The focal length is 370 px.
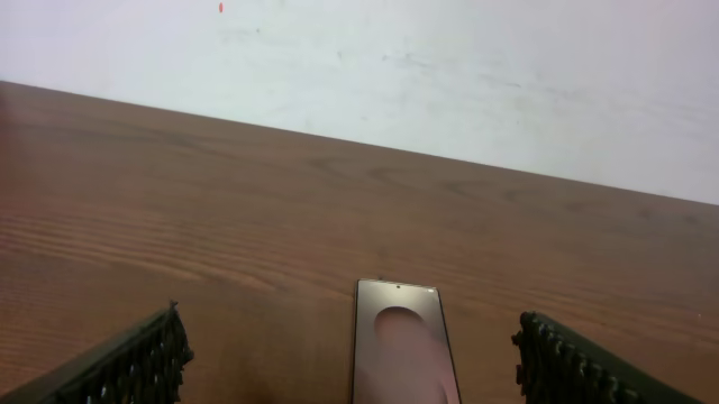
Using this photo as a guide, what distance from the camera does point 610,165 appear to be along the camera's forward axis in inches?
25.59

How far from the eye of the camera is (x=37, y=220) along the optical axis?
0.33m

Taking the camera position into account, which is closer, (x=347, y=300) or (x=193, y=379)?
(x=193, y=379)

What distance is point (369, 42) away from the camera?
0.54 meters

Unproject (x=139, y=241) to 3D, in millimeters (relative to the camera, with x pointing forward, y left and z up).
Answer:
(334, 205, -36)

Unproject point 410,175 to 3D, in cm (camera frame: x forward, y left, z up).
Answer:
(54.7, -7.2, 4.0)

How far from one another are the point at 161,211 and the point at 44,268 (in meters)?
0.11

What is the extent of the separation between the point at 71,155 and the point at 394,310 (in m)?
0.42

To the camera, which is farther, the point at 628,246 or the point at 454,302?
the point at 628,246

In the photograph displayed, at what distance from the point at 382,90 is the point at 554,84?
10.68 inches

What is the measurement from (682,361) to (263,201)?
44.3 centimetres

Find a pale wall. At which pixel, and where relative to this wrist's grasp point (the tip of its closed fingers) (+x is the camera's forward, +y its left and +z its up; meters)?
(451, 67), offset (0.460, -0.136, 0.239)

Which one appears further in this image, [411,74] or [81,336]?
[411,74]

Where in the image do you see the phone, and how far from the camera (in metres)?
[401,348], 0.285 metres

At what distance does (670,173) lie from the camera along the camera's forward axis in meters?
0.66

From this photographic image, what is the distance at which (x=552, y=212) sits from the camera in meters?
0.54

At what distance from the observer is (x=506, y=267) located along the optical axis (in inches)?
15.73

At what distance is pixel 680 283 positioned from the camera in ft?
1.44

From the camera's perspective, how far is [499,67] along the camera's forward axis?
1.828ft
